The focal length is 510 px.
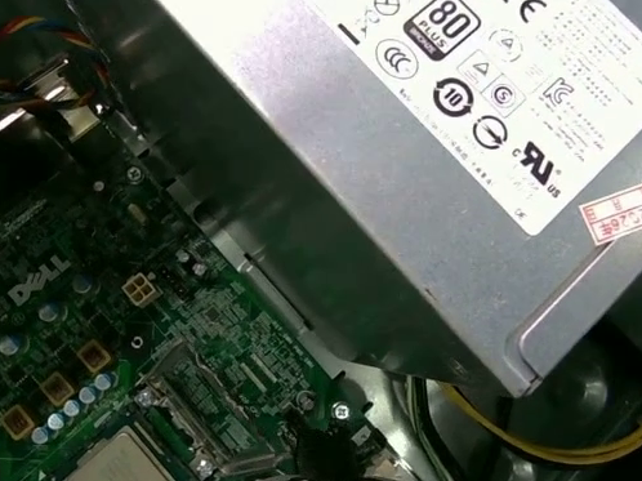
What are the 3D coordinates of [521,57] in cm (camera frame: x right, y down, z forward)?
(3.4, -3.1, 8.8)

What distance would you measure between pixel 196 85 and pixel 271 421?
15.1 cm

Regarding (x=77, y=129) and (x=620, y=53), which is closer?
(x=620, y=53)

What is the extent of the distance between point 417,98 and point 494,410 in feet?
0.617

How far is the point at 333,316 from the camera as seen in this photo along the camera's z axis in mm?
159

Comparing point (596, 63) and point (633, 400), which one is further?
point (633, 400)

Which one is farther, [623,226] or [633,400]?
[633,400]

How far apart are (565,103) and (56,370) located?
0.198m

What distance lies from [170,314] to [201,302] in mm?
14

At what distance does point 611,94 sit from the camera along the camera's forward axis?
89 millimetres

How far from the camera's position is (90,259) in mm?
209

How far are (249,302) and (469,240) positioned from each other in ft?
0.482

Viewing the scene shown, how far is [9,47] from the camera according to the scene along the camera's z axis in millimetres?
158

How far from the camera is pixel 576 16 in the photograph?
9.1 cm

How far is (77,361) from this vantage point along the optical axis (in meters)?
0.198

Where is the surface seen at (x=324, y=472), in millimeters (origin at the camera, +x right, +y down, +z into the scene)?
(1, 54, 118)

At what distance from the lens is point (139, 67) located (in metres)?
0.130

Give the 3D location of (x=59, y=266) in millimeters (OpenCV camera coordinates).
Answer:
(-109, 11, 206)

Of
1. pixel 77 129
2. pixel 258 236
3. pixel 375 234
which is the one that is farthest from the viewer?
pixel 77 129

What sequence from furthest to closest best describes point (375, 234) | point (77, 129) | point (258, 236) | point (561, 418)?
point (561, 418), point (77, 129), point (258, 236), point (375, 234)

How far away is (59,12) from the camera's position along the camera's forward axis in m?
0.144

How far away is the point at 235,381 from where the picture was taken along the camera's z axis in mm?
208

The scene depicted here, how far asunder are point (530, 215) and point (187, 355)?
0.528ft
